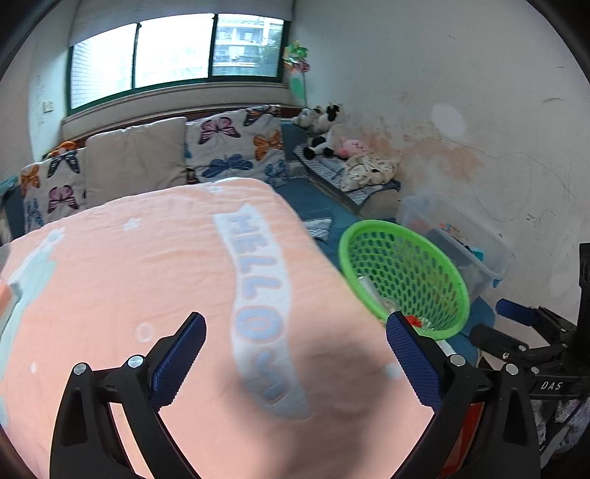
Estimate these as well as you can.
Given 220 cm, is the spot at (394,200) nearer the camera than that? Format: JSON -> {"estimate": true}
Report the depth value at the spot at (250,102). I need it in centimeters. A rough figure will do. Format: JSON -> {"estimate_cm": 164}
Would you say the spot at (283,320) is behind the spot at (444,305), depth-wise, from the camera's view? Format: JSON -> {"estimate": false}
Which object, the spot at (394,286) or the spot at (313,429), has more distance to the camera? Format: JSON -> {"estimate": "spot at (394,286)"}
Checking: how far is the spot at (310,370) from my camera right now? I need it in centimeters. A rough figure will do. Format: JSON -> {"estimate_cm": 22}
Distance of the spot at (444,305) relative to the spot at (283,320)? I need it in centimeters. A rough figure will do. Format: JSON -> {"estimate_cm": 33}
